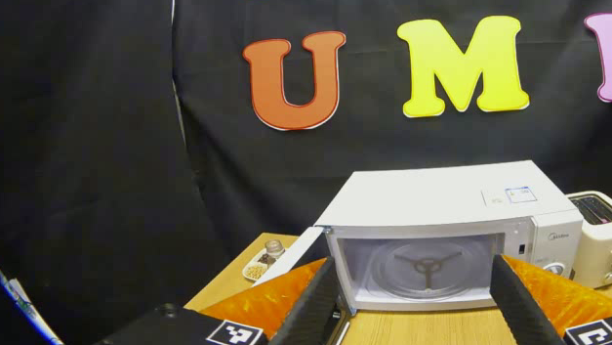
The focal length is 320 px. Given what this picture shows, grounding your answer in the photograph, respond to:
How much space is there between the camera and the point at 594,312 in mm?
65

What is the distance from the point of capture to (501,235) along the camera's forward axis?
374 millimetres

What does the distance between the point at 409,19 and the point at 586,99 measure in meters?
0.535

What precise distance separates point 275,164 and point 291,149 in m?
0.072

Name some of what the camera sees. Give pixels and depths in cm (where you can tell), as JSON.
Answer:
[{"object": "small dish", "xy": [260, 265]}, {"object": "white microwave oven", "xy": [453, 230], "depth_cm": 37.4}]

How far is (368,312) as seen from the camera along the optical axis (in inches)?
21.27

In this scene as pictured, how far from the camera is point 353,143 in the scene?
0.806 meters

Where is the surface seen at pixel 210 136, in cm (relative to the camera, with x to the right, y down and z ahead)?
(-30.2, -11.2, 93.5)

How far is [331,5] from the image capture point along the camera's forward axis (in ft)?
2.392

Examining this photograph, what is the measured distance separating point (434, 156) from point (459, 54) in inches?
12.22

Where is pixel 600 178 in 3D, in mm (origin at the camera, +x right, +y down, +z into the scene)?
(786, 56, 574)

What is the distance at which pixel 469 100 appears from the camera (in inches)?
26.68

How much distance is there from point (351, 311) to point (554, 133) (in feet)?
2.250

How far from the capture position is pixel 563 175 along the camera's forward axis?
619 millimetres

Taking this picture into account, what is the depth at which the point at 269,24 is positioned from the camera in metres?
0.797

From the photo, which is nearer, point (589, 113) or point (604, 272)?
point (604, 272)

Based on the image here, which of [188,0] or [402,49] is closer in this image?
[402,49]

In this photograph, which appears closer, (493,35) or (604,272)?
(604,272)
